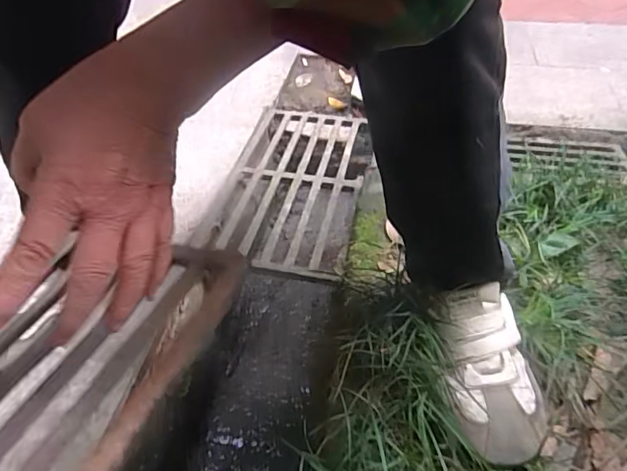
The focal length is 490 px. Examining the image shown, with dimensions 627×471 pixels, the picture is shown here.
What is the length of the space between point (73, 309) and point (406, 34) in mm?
228

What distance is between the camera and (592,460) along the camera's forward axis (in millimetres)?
460

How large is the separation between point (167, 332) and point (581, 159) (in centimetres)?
64.4

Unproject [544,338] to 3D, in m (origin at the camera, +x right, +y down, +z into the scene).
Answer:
(0.258, 0.115, 0.548)

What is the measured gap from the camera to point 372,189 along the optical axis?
0.806m

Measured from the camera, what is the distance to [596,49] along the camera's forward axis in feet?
4.295

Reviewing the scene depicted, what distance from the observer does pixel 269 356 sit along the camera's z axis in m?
0.872

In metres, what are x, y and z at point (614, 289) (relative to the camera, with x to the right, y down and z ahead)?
(0.374, 0.067, 0.611)

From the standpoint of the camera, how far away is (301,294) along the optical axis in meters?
0.972

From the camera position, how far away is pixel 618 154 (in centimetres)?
98.6

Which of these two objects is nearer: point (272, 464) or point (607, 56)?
point (272, 464)

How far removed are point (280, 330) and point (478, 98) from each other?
0.653 metres

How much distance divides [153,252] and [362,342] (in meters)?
0.302

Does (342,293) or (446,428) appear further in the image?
(342,293)

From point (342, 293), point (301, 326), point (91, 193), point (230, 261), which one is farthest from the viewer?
point (301, 326)

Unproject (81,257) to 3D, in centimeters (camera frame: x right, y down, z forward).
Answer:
(-12.4, 1.2, 26.3)

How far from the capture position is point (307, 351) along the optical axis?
0.872m

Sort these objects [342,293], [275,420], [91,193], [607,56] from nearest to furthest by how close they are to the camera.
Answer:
[91,193] → [342,293] → [275,420] → [607,56]

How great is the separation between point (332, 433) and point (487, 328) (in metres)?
0.197

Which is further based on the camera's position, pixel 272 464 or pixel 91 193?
pixel 272 464

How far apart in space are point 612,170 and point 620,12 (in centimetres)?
119.8

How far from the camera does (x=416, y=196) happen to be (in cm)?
44.3

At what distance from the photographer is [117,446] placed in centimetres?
31.0
